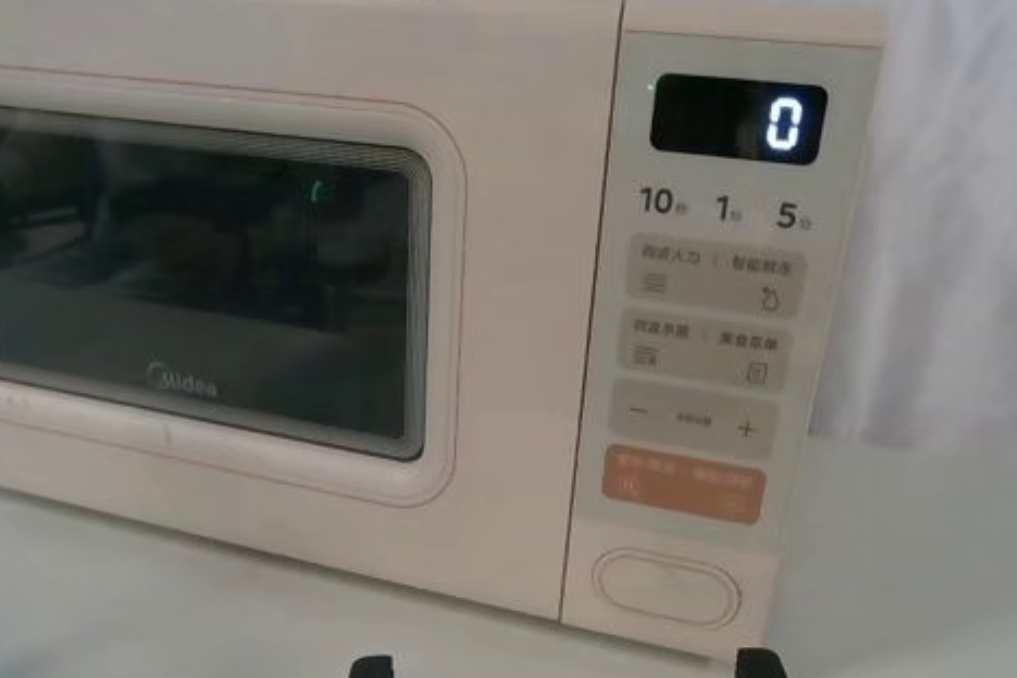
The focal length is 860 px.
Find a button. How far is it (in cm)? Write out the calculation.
Pixel: (668, 581)
Edges: (593, 572), (740, 603)
Apparent size = √((740 - 593)² + (603 - 572)²) = 150 px
Actual size ≈ 5.8 cm
Depth = focal length · actual size / apparent size = 860 · 5.8 / 150 = 33.3 cm
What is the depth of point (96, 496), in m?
0.407
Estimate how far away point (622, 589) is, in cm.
34.1
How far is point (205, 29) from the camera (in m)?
0.302
